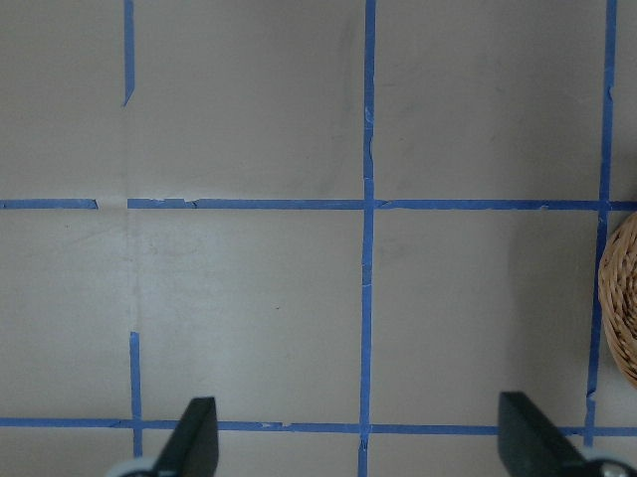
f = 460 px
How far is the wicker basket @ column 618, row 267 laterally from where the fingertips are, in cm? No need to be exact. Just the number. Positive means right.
24
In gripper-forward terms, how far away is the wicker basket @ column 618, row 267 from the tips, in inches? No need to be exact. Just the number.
10
